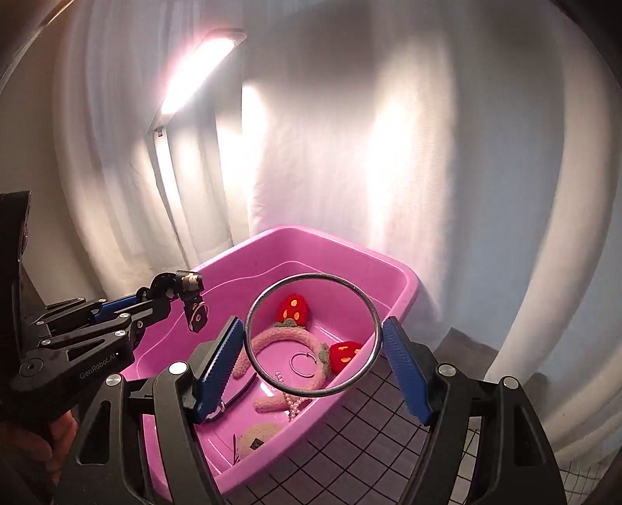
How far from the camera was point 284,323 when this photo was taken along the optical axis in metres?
0.419

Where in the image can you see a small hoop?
(303, 363)

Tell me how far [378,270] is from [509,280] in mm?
187

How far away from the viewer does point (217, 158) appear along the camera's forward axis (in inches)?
20.31

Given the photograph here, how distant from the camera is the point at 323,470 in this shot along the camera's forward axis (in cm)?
23.5

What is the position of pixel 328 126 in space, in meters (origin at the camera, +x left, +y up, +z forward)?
(-0.023, 0.201, 0.307)

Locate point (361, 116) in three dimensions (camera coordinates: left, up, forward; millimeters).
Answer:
(-67, 202, 278)

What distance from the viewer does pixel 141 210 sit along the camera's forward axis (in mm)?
434

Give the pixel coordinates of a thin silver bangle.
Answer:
(311, 274)

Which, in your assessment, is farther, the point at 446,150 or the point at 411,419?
the point at 411,419

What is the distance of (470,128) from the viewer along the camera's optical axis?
142 millimetres

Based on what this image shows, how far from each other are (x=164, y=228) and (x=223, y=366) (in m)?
0.507

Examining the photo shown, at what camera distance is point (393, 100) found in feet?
0.642

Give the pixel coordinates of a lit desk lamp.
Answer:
(198, 70)

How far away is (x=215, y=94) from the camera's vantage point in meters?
0.357

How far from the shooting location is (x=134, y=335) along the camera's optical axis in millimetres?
115

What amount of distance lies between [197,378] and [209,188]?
547 mm

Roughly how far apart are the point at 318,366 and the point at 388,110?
365 mm

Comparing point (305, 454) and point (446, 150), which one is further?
point (305, 454)

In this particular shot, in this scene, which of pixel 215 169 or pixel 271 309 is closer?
pixel 271 309
